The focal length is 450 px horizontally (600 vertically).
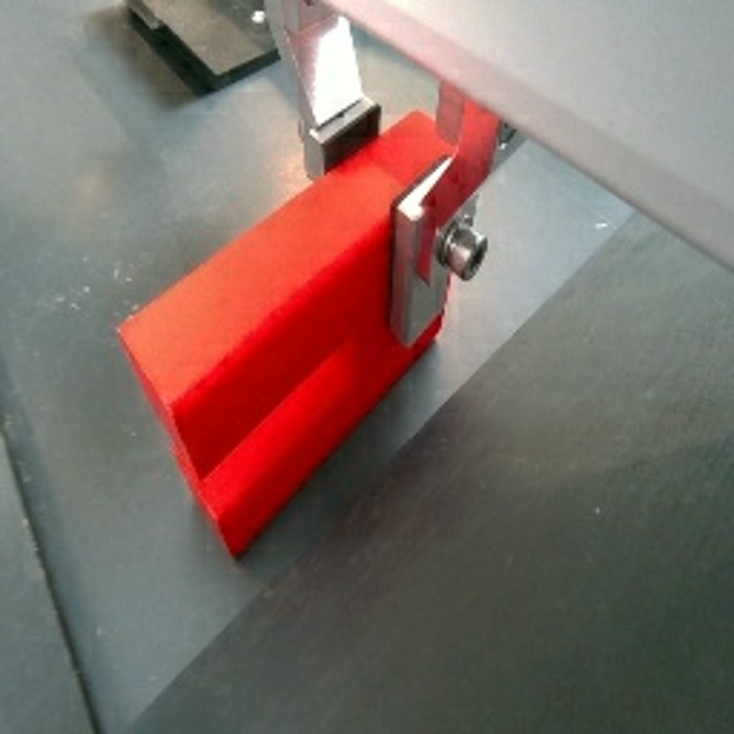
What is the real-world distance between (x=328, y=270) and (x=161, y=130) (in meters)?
0.181

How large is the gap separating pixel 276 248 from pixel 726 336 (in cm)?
10.7

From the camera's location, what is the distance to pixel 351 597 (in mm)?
99

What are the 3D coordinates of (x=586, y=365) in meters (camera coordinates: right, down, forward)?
(0.062, 0.000, 0.122)

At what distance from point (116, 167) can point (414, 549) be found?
217 mm

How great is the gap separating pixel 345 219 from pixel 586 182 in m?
0.168

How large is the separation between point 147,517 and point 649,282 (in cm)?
17.0

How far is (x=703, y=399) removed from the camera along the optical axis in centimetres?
8.5

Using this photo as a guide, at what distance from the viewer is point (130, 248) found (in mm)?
202

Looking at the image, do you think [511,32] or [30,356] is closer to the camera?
[511,32]

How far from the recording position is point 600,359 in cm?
12.0

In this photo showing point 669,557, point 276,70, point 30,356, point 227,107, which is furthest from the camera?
point 276,70

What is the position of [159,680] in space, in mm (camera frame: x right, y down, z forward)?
(-55, 65, 123)

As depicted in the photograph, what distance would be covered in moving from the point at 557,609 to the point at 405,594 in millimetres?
31

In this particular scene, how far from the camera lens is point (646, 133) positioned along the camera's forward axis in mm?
59

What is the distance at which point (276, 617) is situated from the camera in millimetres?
110

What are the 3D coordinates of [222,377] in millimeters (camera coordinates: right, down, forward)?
(-31, 2, 103)

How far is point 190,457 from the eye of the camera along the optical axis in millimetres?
107

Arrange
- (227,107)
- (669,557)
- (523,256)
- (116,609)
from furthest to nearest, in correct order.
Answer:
(227,107) > (523,256) > (116,609) > (669,557)

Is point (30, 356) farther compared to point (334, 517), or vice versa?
point (30, 356)

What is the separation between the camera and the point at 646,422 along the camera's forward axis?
89mm

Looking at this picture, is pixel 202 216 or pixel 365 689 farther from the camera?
pixel 202 216

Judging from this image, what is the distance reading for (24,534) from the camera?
0.129 meters
